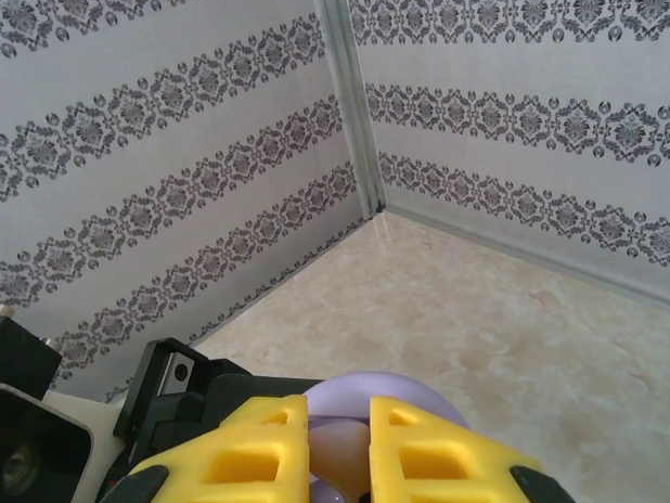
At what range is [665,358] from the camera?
0.474 m

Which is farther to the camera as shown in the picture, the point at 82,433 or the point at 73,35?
the point at 73,35

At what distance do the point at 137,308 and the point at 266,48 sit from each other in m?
0.456

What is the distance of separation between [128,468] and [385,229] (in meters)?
0.709

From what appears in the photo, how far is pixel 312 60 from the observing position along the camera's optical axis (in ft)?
2.390

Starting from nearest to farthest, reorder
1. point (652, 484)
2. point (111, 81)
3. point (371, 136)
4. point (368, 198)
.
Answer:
point (652, 484), point (111, 81), point (371, 136), point (368, 198)

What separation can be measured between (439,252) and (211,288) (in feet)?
1.306

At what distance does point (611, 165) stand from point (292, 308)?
48.9cm

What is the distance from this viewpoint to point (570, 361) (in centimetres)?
49.8

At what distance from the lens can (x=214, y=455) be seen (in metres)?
0.069

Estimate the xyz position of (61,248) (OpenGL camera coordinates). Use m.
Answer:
(-0.370, 0.004, -0.575)

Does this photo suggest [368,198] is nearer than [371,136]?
No

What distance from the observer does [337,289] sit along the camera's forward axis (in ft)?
2.313

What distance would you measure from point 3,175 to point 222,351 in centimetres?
36.3

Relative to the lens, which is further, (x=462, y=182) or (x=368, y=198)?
(x=368, y=198)

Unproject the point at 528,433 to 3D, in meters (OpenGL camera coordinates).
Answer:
(0.206, -0.193, -0.445)

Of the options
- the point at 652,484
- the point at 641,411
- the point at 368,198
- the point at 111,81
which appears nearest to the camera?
the point at 652,484

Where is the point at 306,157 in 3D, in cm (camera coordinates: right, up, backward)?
(-5.3, 17.2, -78.7)

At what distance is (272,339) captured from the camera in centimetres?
64.9

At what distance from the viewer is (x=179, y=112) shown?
0.618 meters

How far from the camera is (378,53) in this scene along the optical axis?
707mm

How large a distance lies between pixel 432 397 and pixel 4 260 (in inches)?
24.50

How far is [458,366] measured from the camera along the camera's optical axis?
0.531 meters
